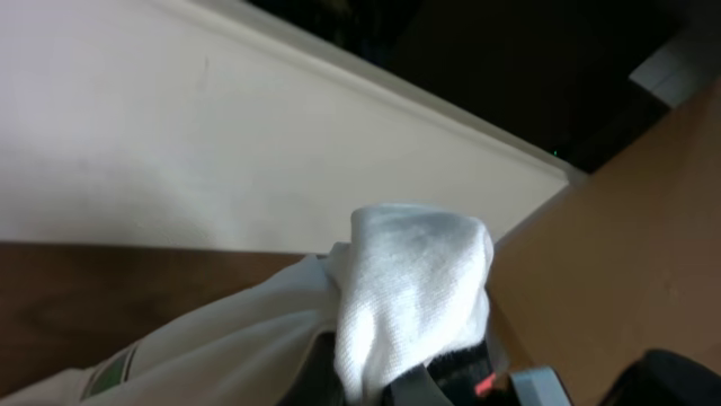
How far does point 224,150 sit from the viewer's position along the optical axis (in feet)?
1.547

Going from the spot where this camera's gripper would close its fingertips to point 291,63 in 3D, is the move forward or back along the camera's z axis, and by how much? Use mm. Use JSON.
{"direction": "forward", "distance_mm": 318}

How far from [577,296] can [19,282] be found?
1056 millimetres

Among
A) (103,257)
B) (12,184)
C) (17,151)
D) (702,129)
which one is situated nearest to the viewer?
(17,151)

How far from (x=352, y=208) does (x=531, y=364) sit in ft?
2.226

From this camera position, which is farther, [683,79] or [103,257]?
[683,79]

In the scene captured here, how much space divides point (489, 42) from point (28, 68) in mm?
617

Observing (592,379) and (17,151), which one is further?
(592,379)

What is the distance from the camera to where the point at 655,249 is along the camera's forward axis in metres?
0.792

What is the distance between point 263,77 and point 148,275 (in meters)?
0.337

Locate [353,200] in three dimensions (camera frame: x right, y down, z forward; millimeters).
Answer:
(-18, -6, 660)

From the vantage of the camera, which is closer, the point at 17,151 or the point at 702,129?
the point at 17,151

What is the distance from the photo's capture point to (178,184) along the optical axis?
48.6cm

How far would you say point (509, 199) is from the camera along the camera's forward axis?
0.895 m

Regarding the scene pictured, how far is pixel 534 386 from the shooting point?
0.623 ft

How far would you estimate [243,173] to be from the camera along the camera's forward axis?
513mm

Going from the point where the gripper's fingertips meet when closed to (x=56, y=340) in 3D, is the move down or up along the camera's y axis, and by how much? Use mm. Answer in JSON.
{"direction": "down", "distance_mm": 123}

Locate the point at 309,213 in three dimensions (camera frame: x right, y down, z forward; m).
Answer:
(-0.094, 0.017, 0.641)

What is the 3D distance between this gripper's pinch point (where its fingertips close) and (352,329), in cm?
2.0

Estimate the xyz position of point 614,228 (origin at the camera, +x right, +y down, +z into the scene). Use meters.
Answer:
(0.595, 0.058, 0.858)

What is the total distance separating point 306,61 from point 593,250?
83.0 cm

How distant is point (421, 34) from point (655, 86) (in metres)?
0.601

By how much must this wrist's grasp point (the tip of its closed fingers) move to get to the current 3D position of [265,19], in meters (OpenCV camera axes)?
(-0.103, -0.229, 0.292)

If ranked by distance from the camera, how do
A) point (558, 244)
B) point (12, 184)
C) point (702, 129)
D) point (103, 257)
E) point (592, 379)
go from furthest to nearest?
point (558, 244) > point (592, 379) > point (702, 129) > point (103, 257) > point (12, 184)

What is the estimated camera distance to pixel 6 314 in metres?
0.405

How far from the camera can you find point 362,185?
637 mm

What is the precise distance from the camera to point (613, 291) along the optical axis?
2.757 feet
